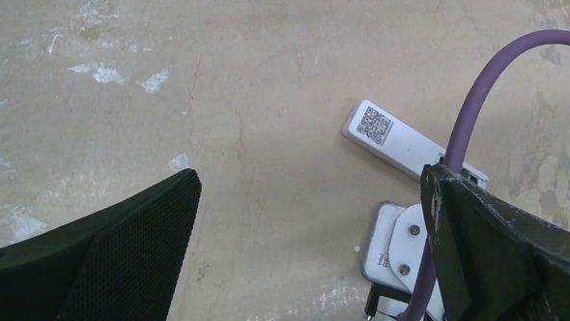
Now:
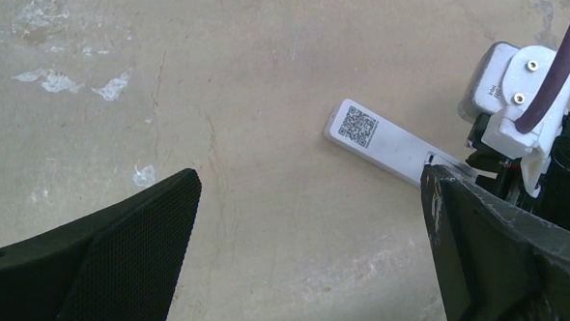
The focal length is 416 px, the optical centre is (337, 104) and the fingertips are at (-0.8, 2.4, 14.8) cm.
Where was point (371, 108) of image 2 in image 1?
[387, 110]
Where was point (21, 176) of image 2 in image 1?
[71, 156]
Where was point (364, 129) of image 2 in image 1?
[380, 128]
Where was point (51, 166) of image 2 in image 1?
[97, 149]
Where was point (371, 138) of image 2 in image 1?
[386, 137]
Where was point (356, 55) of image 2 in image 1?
[373, 62]
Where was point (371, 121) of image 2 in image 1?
[387, 121]
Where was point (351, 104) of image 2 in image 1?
[368, 105]
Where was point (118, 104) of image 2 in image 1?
[158, 97]
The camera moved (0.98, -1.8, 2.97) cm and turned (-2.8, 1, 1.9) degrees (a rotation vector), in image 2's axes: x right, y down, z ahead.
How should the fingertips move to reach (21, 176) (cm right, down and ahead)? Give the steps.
In image 1: (71, 156)
Lens distortion: small
Corrected for the turn = (71, 156) rotated by (2.8, -1, -1.9) degrees = (64, 145)
Disparity in x = 64 − 21 = 43 px
Pixels from centre = 64 − 337 = -273 px
Depth = (focal length × move right − pixels from centre × move ahead) ÷ disparity = (416 × 0.98 − (-273) × 2.97) ÷ 43 = (407.68 − (-810.81)) ÷ 43 = 1218.49 ÷ 43 = 28.3 cm
Right of the camera ≈ -21.8 cm
Down from the camera ≈ 5.0 cm
From the fingertips = (right, down, depth) − fingertips = (-21.8, 5.0, 28.3) − (-0.8, 2.4, 14.8) = (-21.0, 2.6, 13.5) cm
Would closing now pinch that exact spot? no
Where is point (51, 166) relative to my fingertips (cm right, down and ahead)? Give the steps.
In image 1: (97, 149)
Lens distortion: small
Corrected for the turn = (97, 149) rotated by (2.8, -1, -1.9) degrees = (90, 137)
Disparity in x = 90 − 51 = 39 px
Pixels from centre = 90 − 337 = -247 px
Depth = (focal length × move right − pixels from centre × move ahead) ÷ disparity = (416 × 0.98 − (-247) × 2.97) ÷ 39 = (407.68 − (-733.59)) ÷ 39 = 1141.27 ÷ 39 = 29.3 cm
Right of the camera ≈ -20.5 cm
Down from the camera ≈ 4.4 cm
From the fingertips = (right, down, depth) − fingertips = (-20.5, 4.4, 29.3) − (-0.8, 2.4, 14.8) = (-19.7, 2.0, 14.5) cm
Would closing now pinch that exact spot? no
